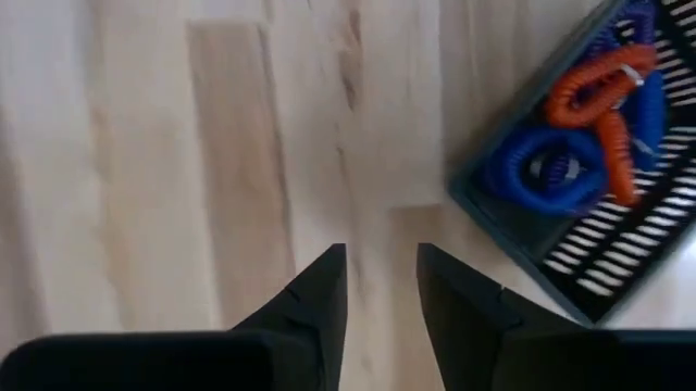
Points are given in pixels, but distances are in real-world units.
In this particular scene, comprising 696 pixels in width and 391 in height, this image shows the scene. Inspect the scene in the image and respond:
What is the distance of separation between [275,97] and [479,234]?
0.463ft

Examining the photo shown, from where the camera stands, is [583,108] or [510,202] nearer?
[583,108]

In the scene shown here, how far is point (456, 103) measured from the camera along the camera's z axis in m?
0.200

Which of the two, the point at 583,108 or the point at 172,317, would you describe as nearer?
the point at 583,108

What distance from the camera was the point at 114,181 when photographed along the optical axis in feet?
0.602

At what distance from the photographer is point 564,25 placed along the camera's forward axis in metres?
0.202

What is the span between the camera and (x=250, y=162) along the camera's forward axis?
19.1 cm

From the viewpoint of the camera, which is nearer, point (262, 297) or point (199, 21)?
point (199, 21)

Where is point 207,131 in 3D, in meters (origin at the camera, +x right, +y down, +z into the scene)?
(-0.079, -0.033, 0.186)

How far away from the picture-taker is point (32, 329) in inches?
7.38

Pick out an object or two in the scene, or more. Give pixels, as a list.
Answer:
- coiled bands (566, 153)
- band basket (587, 179)

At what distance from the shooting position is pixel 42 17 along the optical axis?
0.170 meters

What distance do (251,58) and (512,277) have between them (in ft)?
0.652

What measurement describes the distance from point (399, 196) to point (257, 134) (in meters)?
0.086

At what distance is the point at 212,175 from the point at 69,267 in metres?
0.091

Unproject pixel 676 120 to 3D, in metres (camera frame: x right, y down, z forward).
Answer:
(0.180, -0.042, 0.195)

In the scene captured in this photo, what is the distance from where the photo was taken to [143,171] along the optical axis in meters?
0.184

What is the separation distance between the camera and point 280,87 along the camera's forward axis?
188mm
